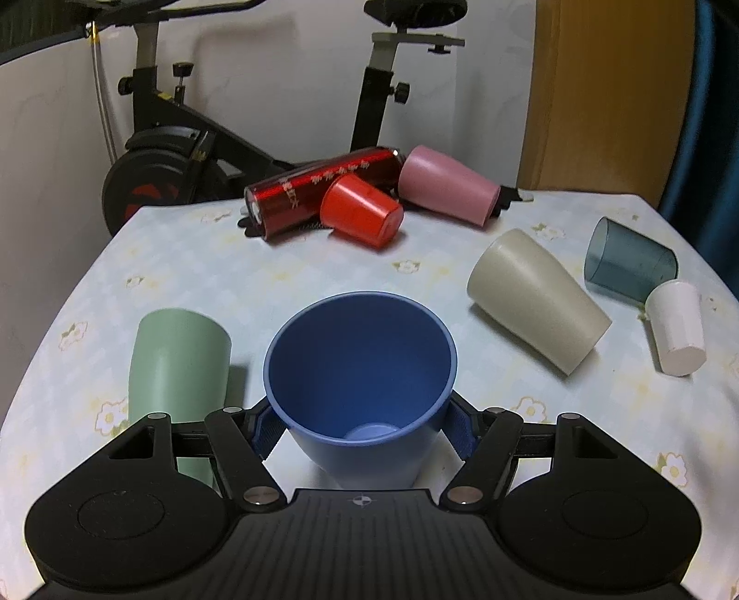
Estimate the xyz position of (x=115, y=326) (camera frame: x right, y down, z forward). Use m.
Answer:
(-0.256, 0.015, 0.282)

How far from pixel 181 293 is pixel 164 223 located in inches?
7.63

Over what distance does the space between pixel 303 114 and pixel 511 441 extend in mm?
1081

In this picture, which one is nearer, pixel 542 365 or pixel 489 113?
pixel 542 365

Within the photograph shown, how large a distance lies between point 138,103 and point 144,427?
91.7cm

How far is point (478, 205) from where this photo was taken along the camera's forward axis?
0.346 m

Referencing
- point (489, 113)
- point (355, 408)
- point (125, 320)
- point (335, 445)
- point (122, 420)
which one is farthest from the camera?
point (489, 113)

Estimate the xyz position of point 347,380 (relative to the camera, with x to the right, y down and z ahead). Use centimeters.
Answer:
(-1.0, 3.3, 16.2)

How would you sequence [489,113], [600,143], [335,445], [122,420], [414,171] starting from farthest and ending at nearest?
[489,113] → [600,143] → [414,171] → [122,420] → [335,445]

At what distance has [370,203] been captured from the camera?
12.55 inches

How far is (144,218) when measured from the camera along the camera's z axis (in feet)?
1.479

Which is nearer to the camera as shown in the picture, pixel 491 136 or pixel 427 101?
pixel 491 136

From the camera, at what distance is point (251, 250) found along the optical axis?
0.356m

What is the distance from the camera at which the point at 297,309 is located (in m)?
0.290

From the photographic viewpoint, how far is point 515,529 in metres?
0.048

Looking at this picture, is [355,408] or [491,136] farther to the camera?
[491,136]

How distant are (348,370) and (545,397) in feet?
0.498

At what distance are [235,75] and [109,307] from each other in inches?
34.92

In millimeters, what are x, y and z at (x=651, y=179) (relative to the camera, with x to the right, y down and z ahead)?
(526, -247, 447)

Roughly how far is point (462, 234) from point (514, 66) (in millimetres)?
405

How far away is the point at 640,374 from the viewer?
0.723 feet

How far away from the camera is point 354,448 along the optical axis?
96mm

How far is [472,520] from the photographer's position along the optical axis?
0.172 ft
